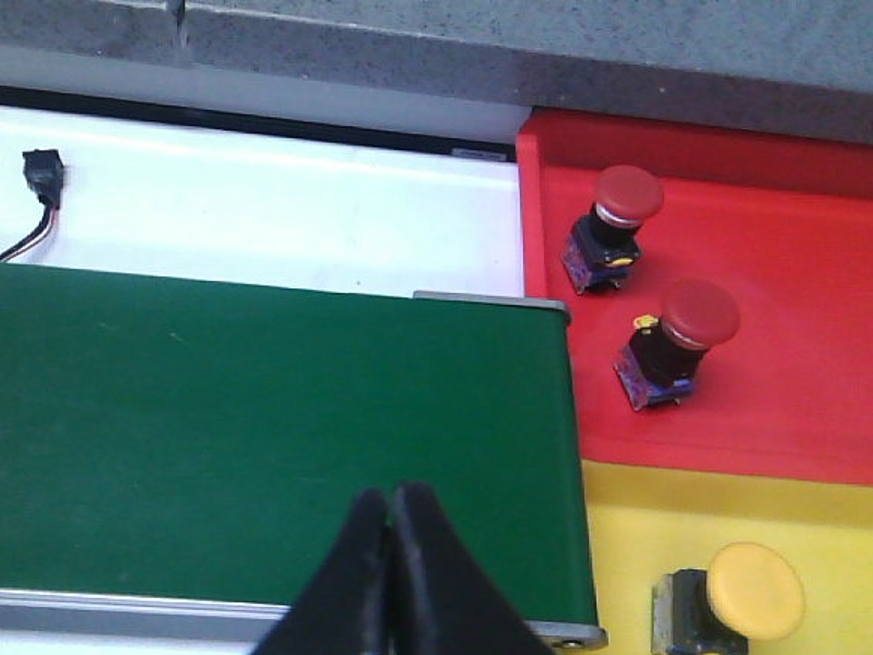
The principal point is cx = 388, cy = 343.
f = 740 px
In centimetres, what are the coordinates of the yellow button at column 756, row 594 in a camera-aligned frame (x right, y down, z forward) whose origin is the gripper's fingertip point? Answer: (13.9, 6.5, 17.2)
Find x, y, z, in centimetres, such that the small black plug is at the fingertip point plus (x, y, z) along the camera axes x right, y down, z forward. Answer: (-21.5, -14.1, 33.9)
